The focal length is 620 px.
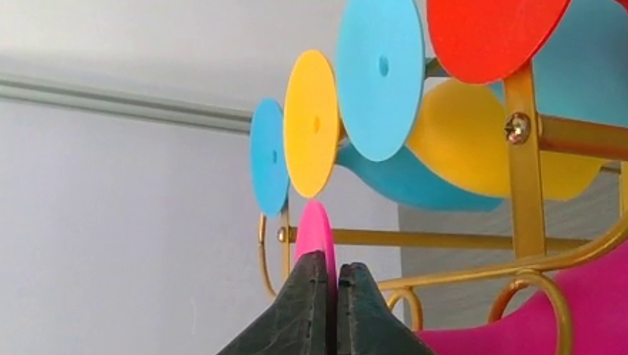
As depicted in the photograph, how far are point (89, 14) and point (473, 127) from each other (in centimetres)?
58.1

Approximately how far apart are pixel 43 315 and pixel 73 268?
7.1 centimetres

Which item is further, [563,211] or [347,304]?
[563,211]

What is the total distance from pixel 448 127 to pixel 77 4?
0.57 metres

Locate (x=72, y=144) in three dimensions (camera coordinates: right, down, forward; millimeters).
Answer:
(-348, -47, 908)

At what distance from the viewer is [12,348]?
79.3cm

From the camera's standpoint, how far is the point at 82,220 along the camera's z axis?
877 millimetres

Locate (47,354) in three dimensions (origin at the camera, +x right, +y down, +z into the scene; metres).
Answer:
(-0.344, 0.230, 0.806)

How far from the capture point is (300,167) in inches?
12.89

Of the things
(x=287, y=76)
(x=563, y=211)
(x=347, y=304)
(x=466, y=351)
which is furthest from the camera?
(x=287, y=76)

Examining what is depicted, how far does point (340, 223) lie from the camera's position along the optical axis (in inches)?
40.06

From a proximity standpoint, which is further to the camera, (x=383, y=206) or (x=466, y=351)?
(x=383, y=206)

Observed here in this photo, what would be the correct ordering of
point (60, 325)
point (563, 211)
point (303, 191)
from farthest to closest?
point (60, 325), point (563, 211), point (303, 191)

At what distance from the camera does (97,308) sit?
845mm

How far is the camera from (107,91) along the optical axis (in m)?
0.93

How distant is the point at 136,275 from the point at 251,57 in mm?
345

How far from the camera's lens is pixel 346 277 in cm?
12.3

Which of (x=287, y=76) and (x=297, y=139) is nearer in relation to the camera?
(x=297, y=139)

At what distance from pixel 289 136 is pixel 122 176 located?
631 millimetres

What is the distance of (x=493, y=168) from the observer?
1.143 feet

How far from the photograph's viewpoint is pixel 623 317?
0.496 feet

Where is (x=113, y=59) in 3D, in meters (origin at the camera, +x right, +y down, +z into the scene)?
(-0.271, -0.160, 0.857)

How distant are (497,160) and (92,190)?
0.69 m
